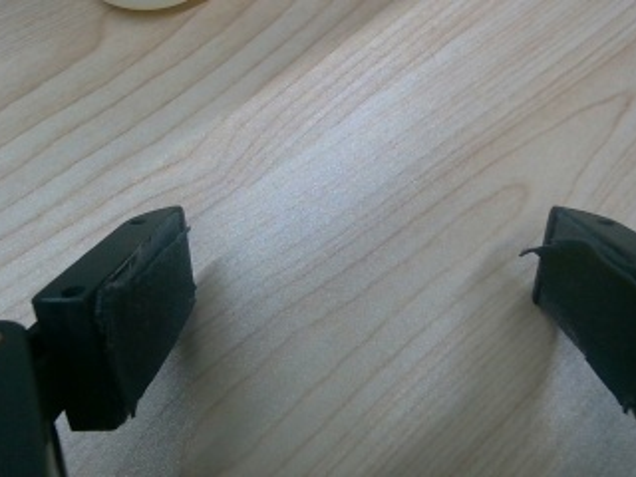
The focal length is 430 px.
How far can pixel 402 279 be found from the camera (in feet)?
0.34

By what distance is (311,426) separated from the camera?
0.297ft

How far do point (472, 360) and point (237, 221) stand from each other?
6.5 cm

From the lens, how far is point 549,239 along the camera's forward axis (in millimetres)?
86

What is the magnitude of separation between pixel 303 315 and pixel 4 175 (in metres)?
0.09

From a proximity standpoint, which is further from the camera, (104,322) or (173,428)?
(173,428)

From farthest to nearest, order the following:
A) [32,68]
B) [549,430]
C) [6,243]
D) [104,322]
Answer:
1. [32,68]
2. [6,243]
3. [549,430]
4. [104,322]

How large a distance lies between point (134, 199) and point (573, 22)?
146 mm

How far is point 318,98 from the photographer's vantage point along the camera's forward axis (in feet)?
0.41

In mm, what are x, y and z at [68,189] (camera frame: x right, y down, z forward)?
(-66, -13, 116)

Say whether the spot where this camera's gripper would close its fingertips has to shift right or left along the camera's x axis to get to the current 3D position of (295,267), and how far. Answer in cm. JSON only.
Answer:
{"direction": "left", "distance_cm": 1.9}

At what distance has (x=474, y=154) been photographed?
117mm

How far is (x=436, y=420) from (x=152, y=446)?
0.196ft

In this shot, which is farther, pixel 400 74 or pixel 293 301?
pixel 400 74

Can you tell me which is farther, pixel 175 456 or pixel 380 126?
pixel 380 126

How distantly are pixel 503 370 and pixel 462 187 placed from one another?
47 millimetres

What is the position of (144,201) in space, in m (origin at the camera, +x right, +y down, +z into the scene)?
(-0.045, -0.010, 0.114)

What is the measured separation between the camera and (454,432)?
8.9 centimetres

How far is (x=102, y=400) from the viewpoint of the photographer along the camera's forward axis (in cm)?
6.5

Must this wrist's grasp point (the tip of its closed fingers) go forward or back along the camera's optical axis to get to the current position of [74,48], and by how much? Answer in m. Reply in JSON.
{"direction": "forward", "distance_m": 0.025}

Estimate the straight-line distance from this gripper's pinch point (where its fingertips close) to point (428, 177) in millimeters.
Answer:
24

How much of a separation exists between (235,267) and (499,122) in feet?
0.27

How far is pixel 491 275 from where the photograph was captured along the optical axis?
0.336 ft

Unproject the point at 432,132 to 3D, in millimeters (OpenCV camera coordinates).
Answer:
(32, -30, 120)

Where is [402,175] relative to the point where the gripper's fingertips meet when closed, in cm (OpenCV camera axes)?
(0.9, -1.9, 0.3)

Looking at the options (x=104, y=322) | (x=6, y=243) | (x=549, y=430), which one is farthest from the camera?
(x=6, y=243)

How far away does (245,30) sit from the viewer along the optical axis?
0.14 metres
